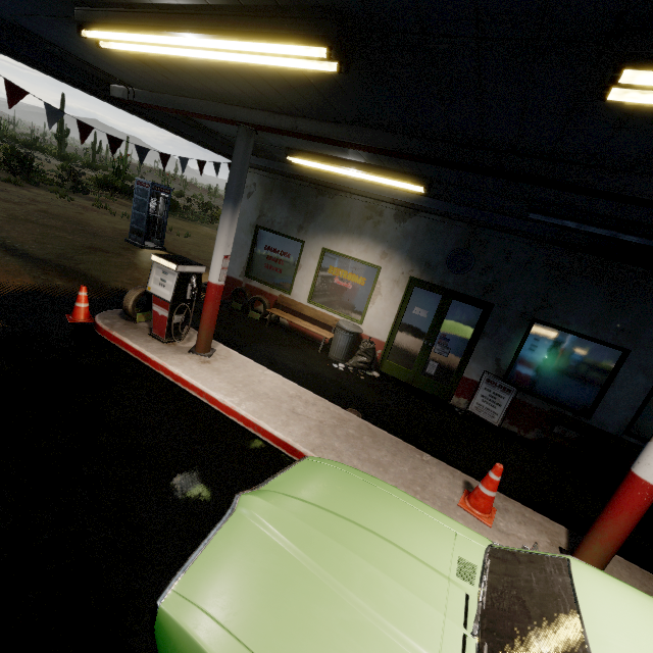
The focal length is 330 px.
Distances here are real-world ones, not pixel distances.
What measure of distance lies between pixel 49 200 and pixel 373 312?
20.1 metres

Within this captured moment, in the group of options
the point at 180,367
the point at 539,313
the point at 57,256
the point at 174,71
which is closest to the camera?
the point at 174,71

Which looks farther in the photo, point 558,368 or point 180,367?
point 558,368

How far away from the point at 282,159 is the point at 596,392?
8.79 metres

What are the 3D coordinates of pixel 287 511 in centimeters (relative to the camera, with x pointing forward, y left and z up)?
(247, 30, -140)

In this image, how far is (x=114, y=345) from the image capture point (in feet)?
19.2

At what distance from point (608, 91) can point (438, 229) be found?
5.87m

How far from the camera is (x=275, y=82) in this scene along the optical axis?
3.54 m

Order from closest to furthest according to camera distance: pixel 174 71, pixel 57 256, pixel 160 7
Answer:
pixel 160 7 → pixel 174 71 → pixel 57 256

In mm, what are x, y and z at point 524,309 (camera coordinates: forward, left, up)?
(6918, -4205, 357)

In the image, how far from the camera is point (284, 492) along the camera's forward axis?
271 centimetres

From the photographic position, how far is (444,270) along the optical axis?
7516 millimetres

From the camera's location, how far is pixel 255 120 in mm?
4727

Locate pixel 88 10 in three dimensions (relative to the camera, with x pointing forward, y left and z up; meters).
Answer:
(3.15, 2.30, 3.05)

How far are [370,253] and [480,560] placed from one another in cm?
678

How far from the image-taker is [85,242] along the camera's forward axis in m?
12.0

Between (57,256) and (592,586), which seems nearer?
(592,586)

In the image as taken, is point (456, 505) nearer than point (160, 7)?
No

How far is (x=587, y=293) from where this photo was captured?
6422 millimetres

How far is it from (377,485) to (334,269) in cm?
649

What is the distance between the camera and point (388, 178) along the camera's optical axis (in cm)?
598

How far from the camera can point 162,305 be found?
5887 mm

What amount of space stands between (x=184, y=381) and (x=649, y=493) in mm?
5921
